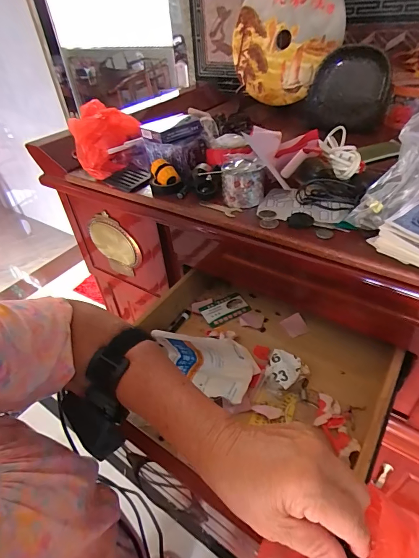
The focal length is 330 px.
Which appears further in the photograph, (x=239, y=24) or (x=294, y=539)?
(x=239, y=24)

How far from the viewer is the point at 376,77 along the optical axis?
61.2 cm

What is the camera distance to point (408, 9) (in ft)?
2.595

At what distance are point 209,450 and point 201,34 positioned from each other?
3.640 ft

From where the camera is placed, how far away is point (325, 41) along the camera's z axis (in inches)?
26.04

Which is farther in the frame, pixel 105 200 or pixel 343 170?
pixel 105 200

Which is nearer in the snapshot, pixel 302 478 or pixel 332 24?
pixel 302 478

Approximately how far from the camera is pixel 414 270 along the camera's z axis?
1.156ft

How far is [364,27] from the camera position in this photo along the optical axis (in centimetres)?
86.2

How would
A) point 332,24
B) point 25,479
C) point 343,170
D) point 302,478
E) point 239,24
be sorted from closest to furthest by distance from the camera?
point 302,478
point 25,479
point 343,170
point 332,24
point 239,24

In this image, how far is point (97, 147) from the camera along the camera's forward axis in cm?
56.1

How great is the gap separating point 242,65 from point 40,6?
5.645 ft

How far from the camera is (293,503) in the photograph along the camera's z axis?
197mm

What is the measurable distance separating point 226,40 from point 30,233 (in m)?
2.213

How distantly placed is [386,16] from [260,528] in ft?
3.616

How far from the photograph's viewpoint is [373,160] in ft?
1.835

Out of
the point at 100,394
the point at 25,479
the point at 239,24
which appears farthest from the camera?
the point at 239,24

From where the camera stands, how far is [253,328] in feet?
1.957

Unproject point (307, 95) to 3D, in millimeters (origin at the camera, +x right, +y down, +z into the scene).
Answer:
(213, -400, 721)

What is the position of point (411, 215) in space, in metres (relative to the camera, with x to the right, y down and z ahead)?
(0.220, -0.069, 0.361)

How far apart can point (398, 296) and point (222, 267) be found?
0.978ft

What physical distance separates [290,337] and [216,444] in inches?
14.48

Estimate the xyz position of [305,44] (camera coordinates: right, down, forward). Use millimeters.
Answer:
(198, -486, 685)
